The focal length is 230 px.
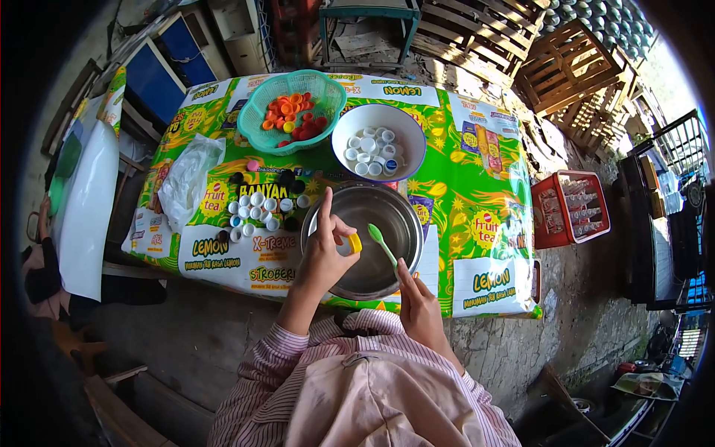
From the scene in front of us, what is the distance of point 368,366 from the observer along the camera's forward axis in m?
0.21

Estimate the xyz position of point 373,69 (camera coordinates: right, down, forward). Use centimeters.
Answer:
(3.1, -135.7, 152.7)

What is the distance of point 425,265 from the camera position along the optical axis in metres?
0.49

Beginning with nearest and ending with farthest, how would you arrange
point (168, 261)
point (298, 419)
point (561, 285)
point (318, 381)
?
1. point (298, 419)
2. point (318, 381)
3. point (168, 261)
4. point (561, 285)

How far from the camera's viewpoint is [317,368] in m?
0.21

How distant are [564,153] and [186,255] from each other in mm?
2766

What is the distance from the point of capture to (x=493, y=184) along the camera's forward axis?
21.51 inches

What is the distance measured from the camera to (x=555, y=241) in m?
0.66

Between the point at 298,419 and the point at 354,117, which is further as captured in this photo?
the point at 354,117

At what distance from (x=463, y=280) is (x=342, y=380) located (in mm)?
383

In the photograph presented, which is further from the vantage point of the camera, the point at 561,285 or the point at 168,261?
the point at 561,285

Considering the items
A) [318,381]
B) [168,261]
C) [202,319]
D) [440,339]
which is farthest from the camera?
[202,319]

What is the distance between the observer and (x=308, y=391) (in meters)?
0.18

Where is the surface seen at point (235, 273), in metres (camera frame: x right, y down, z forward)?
(-0.308, 0.088, 0.458)

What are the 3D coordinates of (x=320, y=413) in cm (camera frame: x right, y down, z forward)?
(-4.5, 16.2, 15.8)

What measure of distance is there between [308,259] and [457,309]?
0.37 meters

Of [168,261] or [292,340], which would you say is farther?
[168,261]

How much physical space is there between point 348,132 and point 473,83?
1829 millimetres

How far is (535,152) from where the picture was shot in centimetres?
142.3

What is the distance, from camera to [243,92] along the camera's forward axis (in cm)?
54.5

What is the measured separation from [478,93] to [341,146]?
178.6 cm

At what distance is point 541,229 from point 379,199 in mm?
716

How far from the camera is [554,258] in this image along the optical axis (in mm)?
1381
